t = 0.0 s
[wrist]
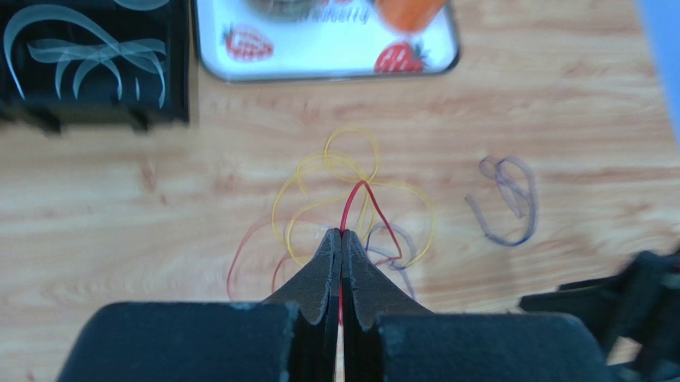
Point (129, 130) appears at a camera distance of 16.3 inches.
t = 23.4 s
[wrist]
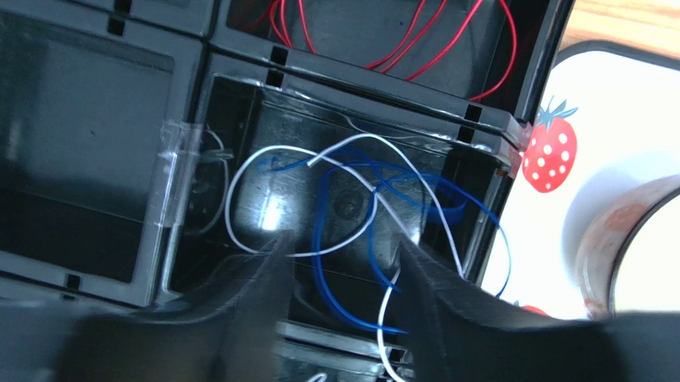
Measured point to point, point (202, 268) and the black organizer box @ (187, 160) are 2.9 inches apart.
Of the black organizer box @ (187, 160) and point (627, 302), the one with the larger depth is point (627, 302).
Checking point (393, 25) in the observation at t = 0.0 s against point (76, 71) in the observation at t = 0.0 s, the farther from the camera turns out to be point (393, 25) in the observation at t = 0.0 s.
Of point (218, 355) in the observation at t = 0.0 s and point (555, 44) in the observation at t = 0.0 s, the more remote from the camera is point (555, 44) in the observation at t = 0.0 s.
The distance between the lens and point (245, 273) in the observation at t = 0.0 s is 15.7 inches.
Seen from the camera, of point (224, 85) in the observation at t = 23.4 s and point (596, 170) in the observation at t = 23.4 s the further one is point (596, 170) in the observation at t = 23.4 s.
